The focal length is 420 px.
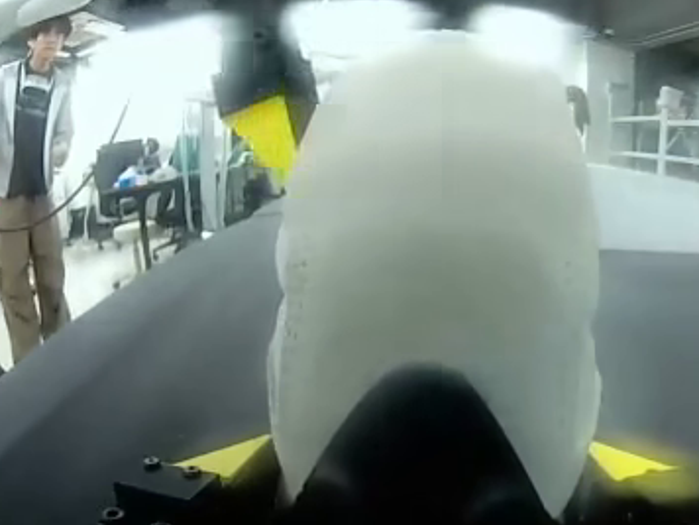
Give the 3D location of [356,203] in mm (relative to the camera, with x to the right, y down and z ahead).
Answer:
(1, -11, 74)

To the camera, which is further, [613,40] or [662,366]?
[613,40]

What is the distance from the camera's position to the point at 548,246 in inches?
2.66

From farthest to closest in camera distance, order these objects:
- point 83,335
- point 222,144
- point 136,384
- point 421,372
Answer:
point 222,144 → point 83,335 → point 136,384 → point 421,372

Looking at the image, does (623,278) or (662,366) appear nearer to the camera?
(662,366)

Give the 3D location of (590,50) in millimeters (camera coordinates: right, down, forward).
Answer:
(2866, -2799, 4108)

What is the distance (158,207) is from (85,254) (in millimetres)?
2059

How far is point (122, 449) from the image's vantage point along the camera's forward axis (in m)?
0.14

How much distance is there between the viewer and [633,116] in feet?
12.67

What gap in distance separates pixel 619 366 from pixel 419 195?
0.17 meters

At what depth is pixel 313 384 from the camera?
75mm

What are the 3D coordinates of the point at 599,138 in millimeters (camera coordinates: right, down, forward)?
(3051, -1645, 4361)

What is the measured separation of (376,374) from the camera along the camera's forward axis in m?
0.07

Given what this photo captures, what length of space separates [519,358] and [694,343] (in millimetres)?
214

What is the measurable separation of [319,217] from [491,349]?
3.9cm

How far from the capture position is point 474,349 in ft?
0.22

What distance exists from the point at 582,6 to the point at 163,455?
5.65 m

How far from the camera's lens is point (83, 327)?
0.26 meters

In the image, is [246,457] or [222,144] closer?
[246,457]

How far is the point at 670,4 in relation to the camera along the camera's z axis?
9.081 feet

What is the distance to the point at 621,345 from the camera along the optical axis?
19.5 centimetres

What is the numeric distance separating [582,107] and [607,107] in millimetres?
489

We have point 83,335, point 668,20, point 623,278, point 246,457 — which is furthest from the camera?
point 668,20
